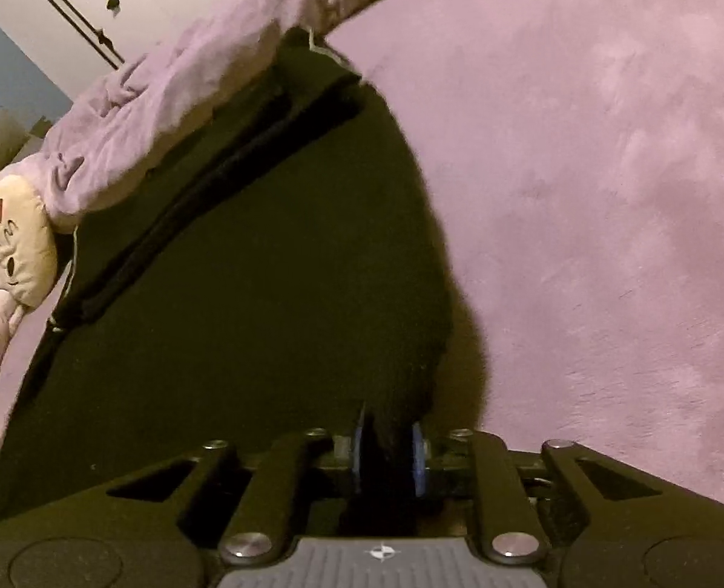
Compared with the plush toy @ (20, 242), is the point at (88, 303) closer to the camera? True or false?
true
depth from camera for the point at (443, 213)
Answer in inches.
9.3in
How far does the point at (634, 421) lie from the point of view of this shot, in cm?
12.0cm
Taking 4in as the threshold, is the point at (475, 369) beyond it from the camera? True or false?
true
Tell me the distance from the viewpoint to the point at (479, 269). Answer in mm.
199mm
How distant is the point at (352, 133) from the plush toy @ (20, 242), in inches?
31.5in
